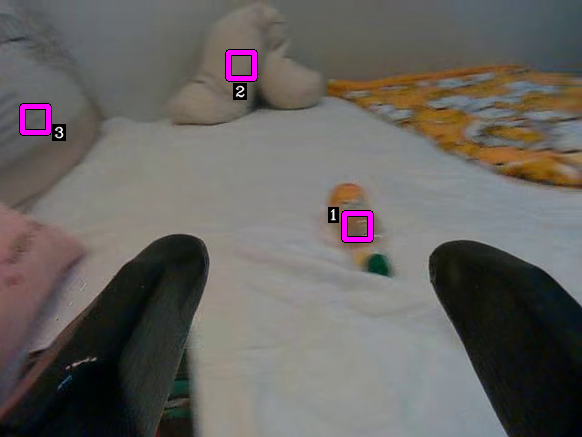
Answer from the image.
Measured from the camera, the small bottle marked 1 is 49.6 cm away.
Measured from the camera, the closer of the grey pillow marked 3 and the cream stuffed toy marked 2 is the grey pillow.
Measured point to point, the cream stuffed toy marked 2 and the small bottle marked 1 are 78.7 cm apart.
